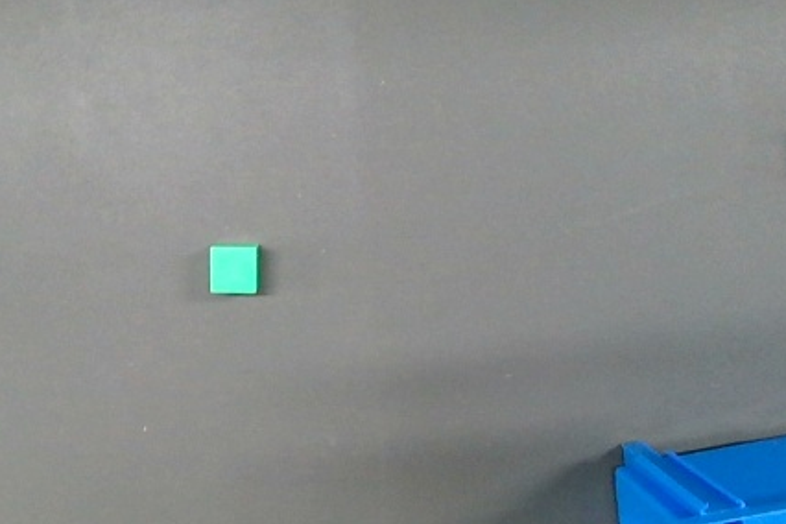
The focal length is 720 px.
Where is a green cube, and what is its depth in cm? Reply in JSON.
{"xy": [233, 264], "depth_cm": 54.6}
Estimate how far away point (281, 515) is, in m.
0.626
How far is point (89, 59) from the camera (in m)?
0.544
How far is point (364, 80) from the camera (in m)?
0.545
